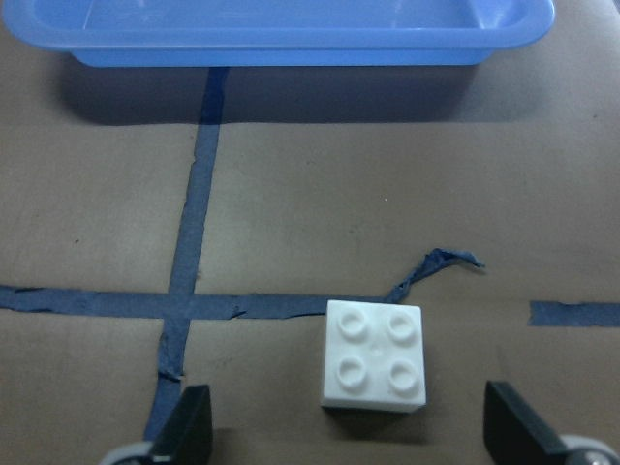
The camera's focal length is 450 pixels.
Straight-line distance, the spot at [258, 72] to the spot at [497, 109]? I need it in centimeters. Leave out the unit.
12.4
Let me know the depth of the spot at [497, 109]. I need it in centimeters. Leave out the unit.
22.7
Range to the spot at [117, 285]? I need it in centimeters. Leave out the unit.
17.5
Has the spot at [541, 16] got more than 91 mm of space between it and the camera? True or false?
True
